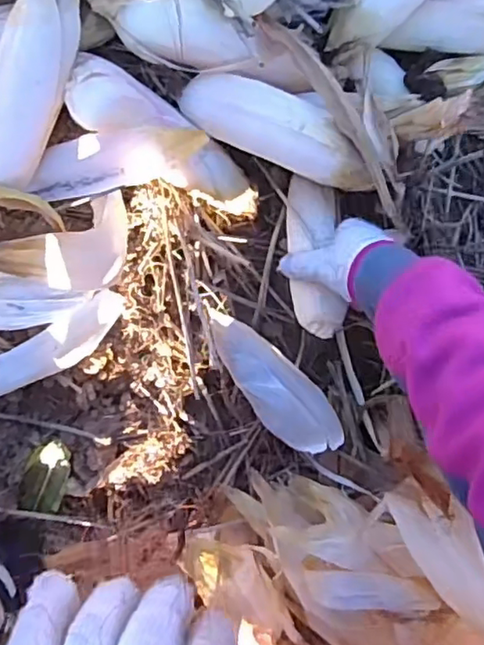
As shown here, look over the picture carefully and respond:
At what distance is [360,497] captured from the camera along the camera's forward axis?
25.36 inches

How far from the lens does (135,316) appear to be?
0.620 meters

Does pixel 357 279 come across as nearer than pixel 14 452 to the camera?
Yes

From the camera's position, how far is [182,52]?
0.533m

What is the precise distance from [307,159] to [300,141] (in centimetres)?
2.0

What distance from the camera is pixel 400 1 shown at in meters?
0.549

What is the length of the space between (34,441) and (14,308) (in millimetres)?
139

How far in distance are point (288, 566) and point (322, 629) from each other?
0.065m

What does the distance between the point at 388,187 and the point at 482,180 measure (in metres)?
0.182

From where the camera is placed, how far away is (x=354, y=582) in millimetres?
545

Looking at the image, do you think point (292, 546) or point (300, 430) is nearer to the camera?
point (292, 546)

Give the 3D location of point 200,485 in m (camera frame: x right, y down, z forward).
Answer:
(-0.045, 0.174, 0.665)

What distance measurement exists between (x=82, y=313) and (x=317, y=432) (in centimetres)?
26.8

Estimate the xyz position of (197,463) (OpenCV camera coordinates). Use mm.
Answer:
(-49, 151, 668)

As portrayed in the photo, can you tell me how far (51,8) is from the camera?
1.538 feet

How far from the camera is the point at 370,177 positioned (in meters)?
0.536

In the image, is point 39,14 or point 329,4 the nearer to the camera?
point 39,14

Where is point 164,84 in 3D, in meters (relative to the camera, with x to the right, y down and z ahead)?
(-0.074, -0.229, 0.568)

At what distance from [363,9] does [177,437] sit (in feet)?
1.493

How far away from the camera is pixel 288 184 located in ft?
2.043

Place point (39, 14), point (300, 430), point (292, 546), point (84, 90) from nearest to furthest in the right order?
point (39, 14)
point (84, 90)
point (292, 546)
point (300, 430)

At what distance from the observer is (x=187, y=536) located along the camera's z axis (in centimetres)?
59.7

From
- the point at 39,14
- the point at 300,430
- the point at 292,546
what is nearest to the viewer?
the point at 39,14
